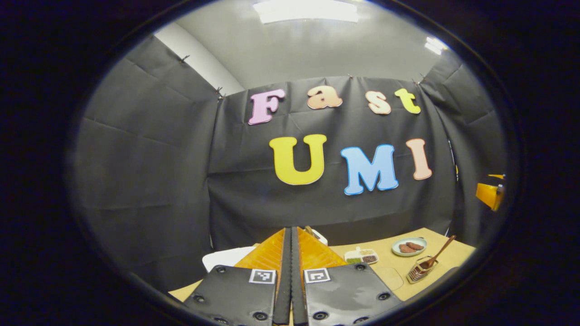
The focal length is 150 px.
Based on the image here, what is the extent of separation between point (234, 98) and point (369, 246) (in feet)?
5.62

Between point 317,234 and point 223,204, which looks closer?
point 317,234

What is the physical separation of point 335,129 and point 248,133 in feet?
2.03

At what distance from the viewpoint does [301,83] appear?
3.415 feet

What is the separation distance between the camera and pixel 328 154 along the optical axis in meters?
0.86

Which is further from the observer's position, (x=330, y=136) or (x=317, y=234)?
(x=330, y=136)

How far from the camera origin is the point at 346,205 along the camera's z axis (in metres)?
0.77

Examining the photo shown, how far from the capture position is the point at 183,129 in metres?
0.78

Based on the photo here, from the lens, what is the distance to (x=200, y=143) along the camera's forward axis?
98.4cm

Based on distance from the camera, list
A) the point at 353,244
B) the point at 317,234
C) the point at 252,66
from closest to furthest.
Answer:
1. the point at 317,234
2. the point at 353,244
3. the point at 252,66

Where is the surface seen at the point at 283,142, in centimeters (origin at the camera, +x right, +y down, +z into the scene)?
(-4.2, -16.0, 91.8)

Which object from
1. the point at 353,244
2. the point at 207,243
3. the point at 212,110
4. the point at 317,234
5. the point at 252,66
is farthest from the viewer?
the point at 252,66

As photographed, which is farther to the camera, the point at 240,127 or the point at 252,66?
the point at 252,66

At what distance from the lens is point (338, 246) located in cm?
74.1

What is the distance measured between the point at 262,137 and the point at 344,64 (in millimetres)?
2212

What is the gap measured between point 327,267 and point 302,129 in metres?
0.92

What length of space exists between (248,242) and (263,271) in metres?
1.01

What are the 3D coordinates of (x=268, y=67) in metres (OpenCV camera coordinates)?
(-0.420, -2.077, 2.109)

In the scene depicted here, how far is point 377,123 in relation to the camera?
31.99 inches

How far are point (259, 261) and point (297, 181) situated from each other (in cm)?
78.1

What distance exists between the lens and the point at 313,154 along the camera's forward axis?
0.86m

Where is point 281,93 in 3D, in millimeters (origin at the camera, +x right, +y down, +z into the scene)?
(-76, -669, 1054)

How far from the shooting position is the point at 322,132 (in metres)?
0.89
